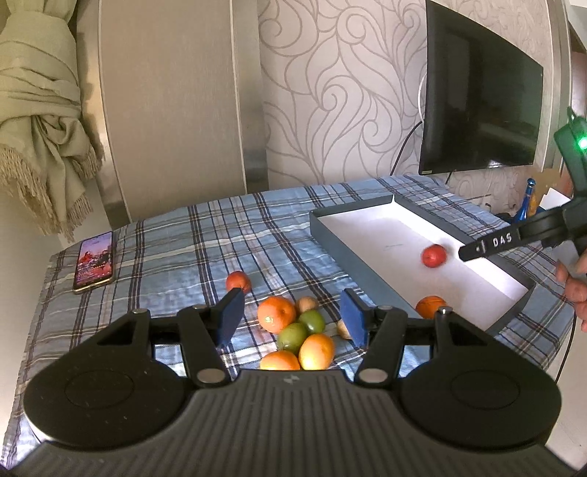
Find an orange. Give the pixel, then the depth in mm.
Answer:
[430, 305], 242 mm

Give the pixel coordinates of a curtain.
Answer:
[40,121]

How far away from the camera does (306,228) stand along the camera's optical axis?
0.456 m

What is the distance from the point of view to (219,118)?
53.0 centimetres

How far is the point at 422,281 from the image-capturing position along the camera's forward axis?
0.324m

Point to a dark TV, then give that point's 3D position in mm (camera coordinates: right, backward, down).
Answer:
[477,99], at (610, -676, -432)

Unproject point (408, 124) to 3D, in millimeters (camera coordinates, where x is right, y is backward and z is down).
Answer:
(354, -741, -325)

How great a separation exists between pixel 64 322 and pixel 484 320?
53.6 centimetres

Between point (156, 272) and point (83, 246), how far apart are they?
0.211 meters

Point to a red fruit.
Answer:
(237, 281)

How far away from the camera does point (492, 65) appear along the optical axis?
0.631 m

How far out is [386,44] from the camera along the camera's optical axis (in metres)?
0.598

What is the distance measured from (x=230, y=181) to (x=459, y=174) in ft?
2.820

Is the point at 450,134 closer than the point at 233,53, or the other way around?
the point at 233,53

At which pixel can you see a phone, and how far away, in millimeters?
(94, 261), 373 millimeters

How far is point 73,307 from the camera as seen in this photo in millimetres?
287

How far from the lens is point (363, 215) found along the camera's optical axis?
45.7 centimetres

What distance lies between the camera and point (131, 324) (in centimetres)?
8.0

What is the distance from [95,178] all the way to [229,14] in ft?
1.467

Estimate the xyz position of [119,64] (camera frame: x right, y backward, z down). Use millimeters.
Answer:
(-351, -397, -337)

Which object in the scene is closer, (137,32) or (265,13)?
(137,32)

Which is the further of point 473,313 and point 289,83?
point 289,83
